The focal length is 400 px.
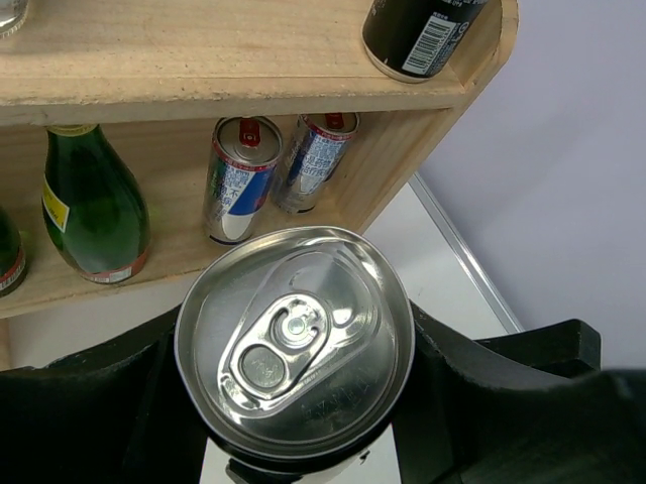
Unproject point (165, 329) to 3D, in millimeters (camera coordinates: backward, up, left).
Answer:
(-96, -21, 38)

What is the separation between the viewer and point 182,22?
0.207 m

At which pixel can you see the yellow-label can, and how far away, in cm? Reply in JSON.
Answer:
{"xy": [295, 337], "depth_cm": 9.4}

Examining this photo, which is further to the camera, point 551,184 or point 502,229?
point 502,229

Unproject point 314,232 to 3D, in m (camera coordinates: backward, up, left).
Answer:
(-0.108, 0.003, 0.002)

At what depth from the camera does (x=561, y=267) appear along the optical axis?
688 mm

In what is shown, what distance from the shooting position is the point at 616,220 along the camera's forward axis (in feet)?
1.947

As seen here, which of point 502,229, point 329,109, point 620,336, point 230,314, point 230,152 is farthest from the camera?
point 502,229

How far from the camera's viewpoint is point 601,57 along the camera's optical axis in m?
0.546

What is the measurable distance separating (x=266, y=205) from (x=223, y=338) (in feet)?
1.121

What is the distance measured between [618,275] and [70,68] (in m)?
0.738

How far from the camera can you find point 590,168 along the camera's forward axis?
0.600m

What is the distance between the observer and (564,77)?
59.0 centimetres

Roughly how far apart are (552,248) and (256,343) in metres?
0.732

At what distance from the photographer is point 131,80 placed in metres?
0.180

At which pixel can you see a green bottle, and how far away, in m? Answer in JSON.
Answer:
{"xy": [93, 198], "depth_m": 0.245}

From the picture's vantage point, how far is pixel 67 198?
23.7 cm

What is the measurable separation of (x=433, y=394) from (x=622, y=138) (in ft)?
2.148

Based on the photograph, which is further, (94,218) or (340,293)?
(94,218)
